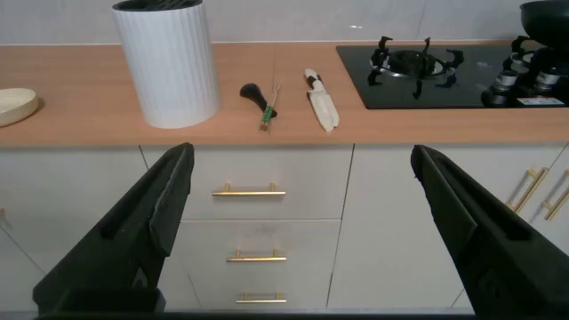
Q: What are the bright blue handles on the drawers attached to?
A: The drawer handles are gold, not blue; they're on pale drawer fronts.
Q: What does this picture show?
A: A kitchen counter with a ribbed white container, a few small items and a black gas hob, above pale cabinets, with dark gripper fingers in the foreground.
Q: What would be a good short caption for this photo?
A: Gripper facing a kitchen counter and hob
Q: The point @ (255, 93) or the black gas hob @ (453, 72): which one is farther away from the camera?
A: The black gas hob
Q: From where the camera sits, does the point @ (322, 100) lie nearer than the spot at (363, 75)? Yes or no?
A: Yes
